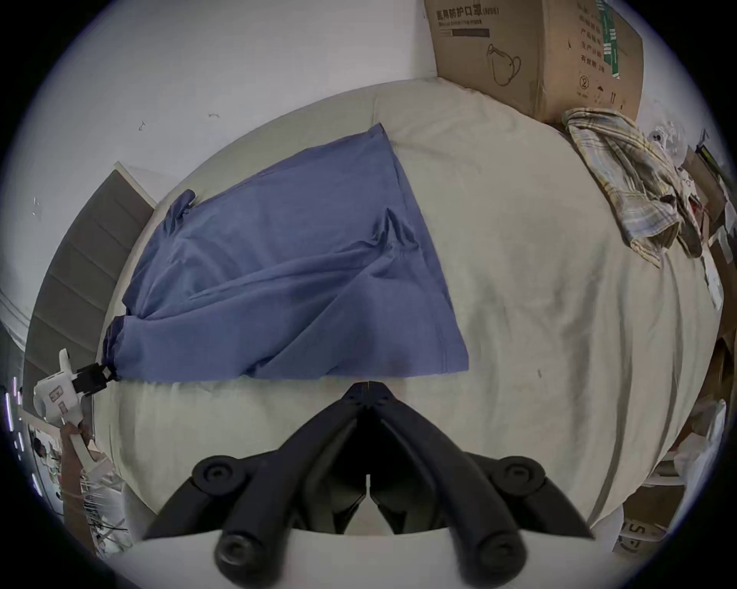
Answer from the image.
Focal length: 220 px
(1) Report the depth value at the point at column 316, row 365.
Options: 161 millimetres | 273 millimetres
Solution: 161 millimetres
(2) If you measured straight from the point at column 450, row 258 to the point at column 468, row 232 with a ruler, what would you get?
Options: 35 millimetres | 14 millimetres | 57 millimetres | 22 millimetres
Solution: 35 millimetres
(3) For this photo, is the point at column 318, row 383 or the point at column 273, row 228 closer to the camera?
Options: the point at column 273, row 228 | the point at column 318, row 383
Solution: the point at column 318, row 383
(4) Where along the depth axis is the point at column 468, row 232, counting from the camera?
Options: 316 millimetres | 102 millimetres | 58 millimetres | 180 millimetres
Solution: 180 millimetres
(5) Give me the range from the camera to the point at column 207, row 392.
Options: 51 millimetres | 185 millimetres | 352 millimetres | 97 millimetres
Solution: 185 millimetres
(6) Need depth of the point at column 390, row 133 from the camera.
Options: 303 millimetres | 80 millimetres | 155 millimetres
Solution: 303 millimetres
